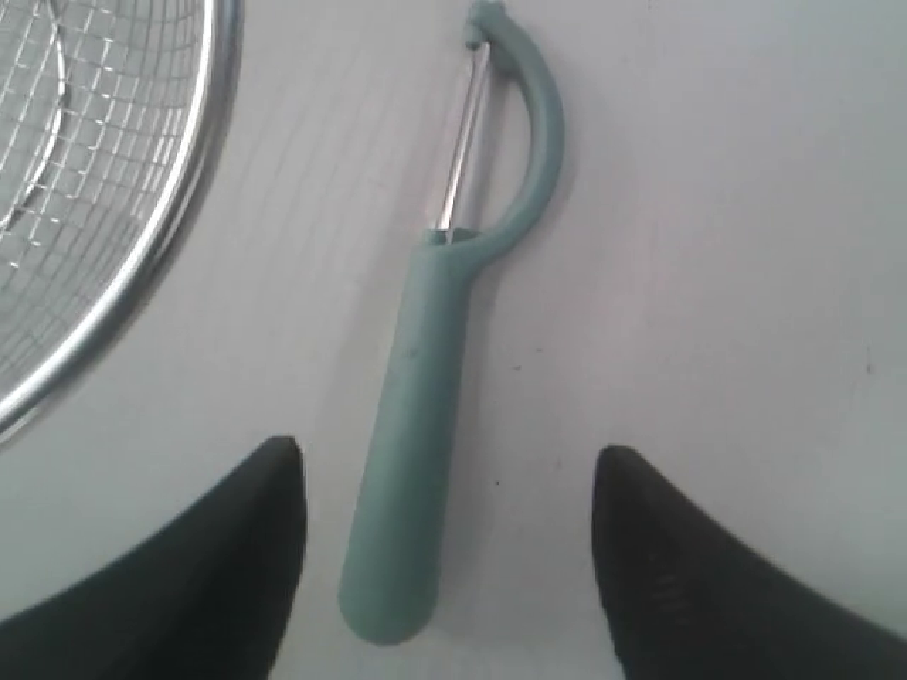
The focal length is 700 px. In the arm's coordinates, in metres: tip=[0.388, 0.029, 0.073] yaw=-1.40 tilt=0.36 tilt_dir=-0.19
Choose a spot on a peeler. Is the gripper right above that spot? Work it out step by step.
Peeler: at (391, 567)
Where the gripper would land: (427, 442)
Offset right in the picture: about -0.007 m
Offset up in the picture: about -0.030 m
Picture right, in the arm's axes = (cos(yaw), sin(yaw)) = (cos(-1.40), sin(-1.40)) = (0.170, -0.985)
Picture up, in the arm's axes = (-sin(yaw), cos(yaw)) = (0.985, 0.170)
Move = offset right * picture right + offset up * picture up = -0.007 * (0.170, -0.985) + (-0.030) * (0.985, 0.170) = (-0.031, 0.002) m
Goal = tip + move = (0.388, 0.029) + (-0.031, 0.002) = (0.357, 0.031) m
Length of the move = sqrt((-0.031)^2 + 0.002^2) = 0.031 m
Lined up (within 0.02 m)? 0.031 >= 0.02, so no
